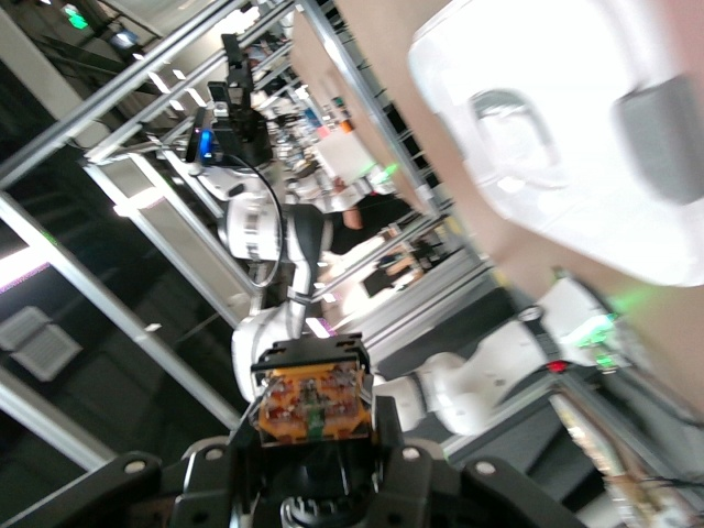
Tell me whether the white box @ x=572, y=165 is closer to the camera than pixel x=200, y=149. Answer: yes
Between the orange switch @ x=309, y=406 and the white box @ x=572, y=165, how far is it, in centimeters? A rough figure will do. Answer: 26 centimeters
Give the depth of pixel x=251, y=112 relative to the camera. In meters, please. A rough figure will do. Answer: 0.50 meters
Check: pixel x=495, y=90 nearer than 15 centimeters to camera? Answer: no
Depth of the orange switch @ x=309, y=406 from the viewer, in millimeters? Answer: 140 millimeters
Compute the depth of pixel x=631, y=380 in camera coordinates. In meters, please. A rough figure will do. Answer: 0.91 meters
